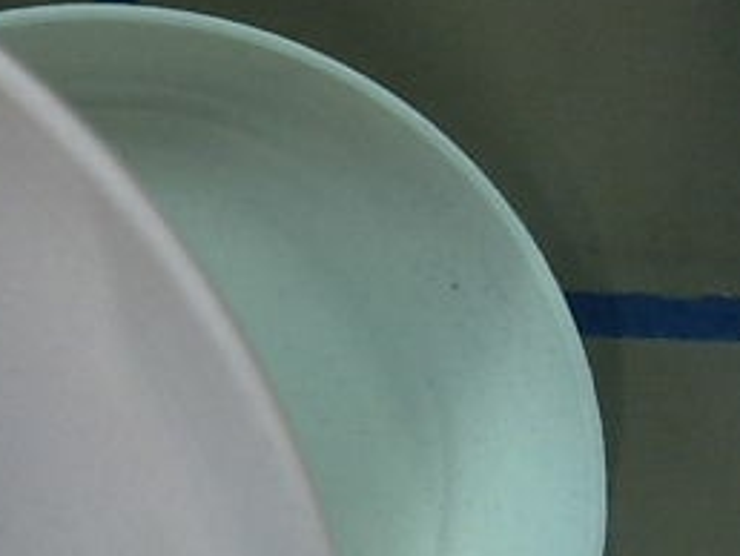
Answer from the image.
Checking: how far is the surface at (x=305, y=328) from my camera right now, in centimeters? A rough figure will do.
27
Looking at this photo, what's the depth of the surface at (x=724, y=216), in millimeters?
291
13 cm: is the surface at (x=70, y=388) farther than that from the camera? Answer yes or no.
Yes
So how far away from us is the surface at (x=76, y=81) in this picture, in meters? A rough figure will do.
0.25
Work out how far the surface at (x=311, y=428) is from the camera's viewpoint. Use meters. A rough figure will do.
0.28
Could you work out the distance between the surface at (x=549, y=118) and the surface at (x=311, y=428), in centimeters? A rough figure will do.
8
